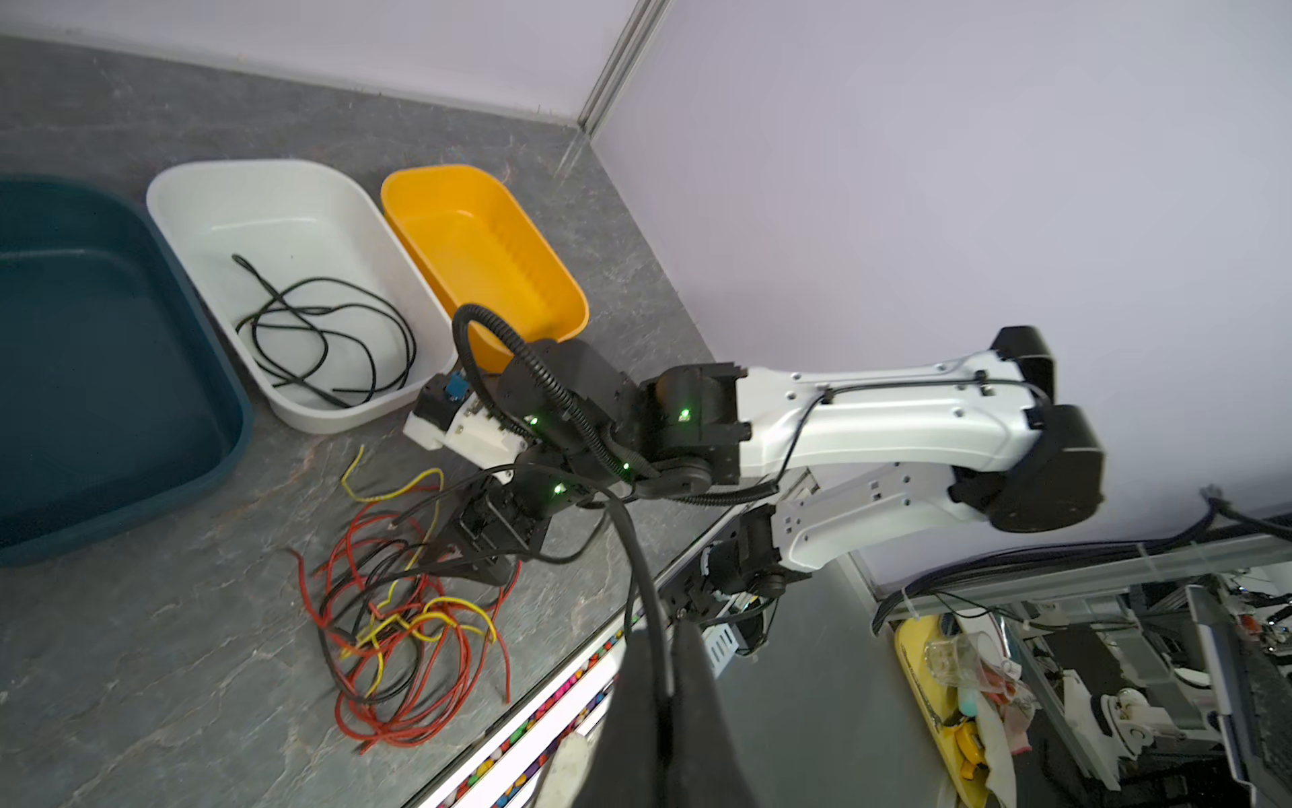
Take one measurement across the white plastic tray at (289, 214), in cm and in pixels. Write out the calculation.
Real span ≈ 25.1 cm
Edge pixels: (229, 160), (391, 410)
Apparent span = √((391 − 229)² + (410 − 160)²) = 298 px
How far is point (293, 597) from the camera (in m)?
0.356
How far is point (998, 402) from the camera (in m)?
0.288
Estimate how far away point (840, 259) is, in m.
0.704
